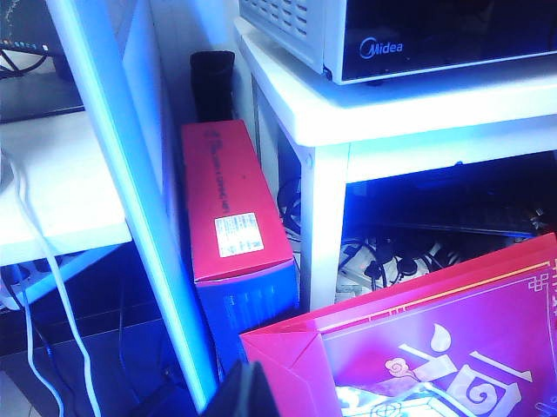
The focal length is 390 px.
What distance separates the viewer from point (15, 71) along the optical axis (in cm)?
59.2

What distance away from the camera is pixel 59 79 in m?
0.576

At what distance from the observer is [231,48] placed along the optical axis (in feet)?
2.732

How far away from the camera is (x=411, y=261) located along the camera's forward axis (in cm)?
75.9

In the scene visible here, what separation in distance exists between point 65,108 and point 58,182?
0.544 feet

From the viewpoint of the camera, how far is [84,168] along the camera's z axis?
39.6 cm

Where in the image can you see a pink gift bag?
[419,347]

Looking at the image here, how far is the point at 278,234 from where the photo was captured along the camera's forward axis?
461mm

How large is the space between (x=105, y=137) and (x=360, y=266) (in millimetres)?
586

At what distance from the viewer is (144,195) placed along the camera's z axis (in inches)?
12.16

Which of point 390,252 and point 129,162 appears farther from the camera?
point 390,252

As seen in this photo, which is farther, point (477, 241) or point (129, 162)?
point (477, 241)

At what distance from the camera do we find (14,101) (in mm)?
521

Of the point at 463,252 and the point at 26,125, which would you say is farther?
the point at 463,252

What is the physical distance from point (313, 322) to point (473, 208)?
0.467 m

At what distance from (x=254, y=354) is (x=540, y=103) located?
14.95 inches

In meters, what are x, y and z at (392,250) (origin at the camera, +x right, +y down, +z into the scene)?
(0.207, 0.080, 0.769)

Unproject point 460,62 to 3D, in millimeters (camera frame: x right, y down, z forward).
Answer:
(148, -125, 336)
